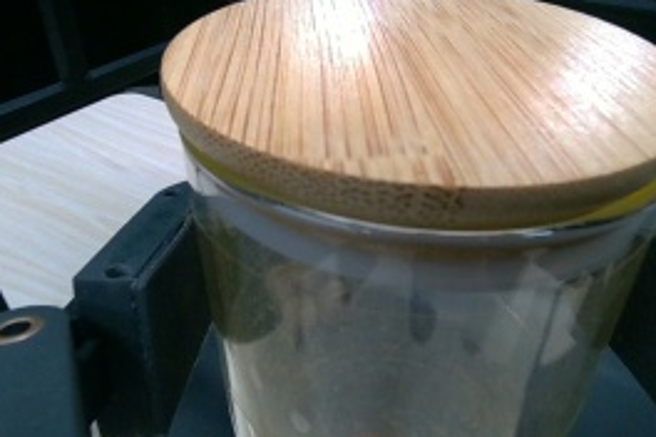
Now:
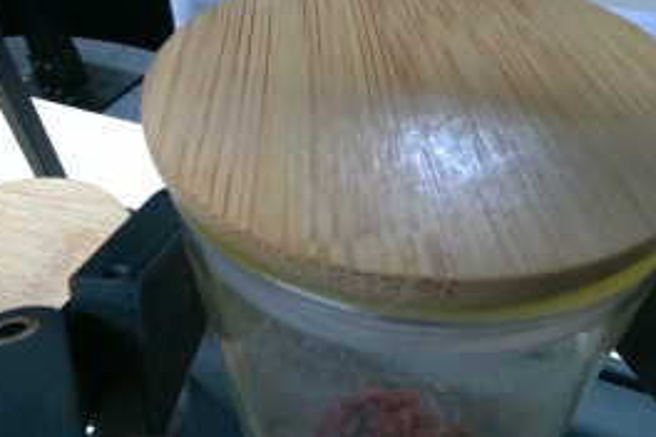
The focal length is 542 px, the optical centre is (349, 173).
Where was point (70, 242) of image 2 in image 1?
hidden
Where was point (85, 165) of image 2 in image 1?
hidden
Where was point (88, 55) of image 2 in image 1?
hidden
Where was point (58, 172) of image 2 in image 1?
hidden
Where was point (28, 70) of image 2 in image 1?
hidden
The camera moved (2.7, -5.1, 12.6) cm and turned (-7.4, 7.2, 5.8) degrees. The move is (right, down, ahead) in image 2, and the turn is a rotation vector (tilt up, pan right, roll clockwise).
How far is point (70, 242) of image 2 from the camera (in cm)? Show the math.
Match in image 1: hidden, so can't triangulate
Depth by eye: about 13.9 cm
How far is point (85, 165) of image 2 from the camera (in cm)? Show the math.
Match in image 1: hidden, so can't triangulate
Depth by eye: about 31.6 cm
